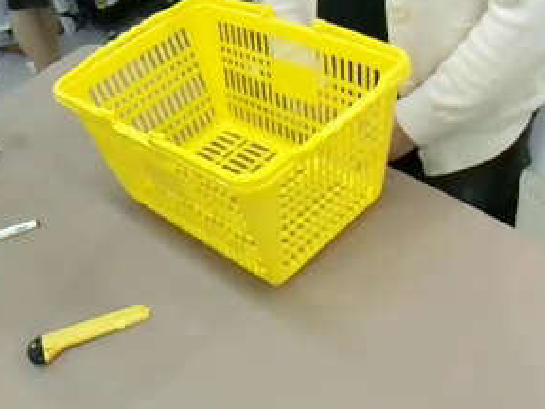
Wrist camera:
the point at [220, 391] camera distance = 66.0 centimeters.
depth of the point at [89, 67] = 81.0 centimeters.
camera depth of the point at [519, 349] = 64.4 centimeters.
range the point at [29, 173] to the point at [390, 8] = 57.7 centimeters.
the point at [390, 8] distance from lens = 81.0 centimeters.
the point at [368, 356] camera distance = 66.4 centimeters.
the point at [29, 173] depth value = 99.5 centimeters.
